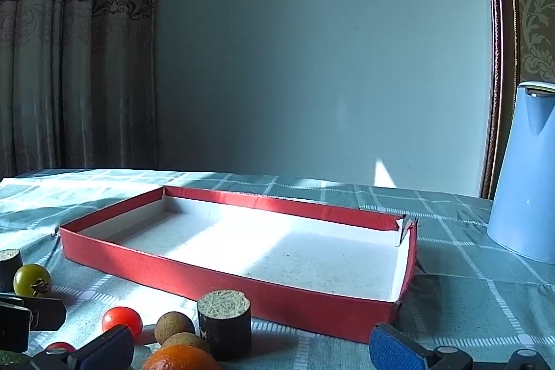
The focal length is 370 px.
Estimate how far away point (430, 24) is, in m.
0.861
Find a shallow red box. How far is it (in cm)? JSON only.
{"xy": [317, 268], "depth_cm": 33.9}
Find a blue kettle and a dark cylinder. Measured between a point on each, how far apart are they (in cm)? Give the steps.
Blue kettle: at (538, 212), depth ≈ 36.2 cm
Dark cylinder: at (224, 312), depth ≈ 21.6 cm
Offset across the image ≈ 38.8 cm
Depth offset = 36.2 - 21.6 = 14.6 cm
Straight-line distance = sqrt(offset across the image^2 + depth offset^2) = sqrt(38.8^2 + 14.6^2) = 41.5 cm
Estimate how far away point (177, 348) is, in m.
0.170
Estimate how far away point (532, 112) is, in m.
0.341
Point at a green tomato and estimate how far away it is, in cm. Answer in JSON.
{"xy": [31, 281], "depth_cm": 25.5}
